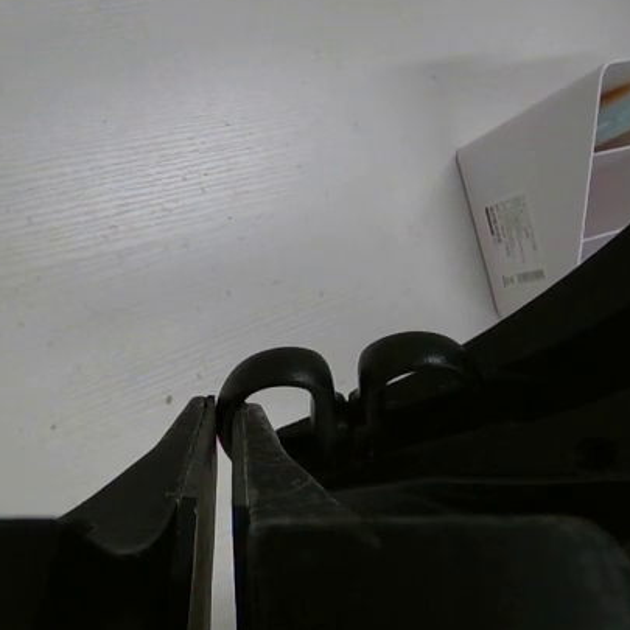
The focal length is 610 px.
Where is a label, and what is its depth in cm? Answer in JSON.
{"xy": [517, 248], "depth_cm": 44.5}
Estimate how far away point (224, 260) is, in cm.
40.1
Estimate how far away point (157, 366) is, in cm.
38.0
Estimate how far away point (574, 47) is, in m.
0.532
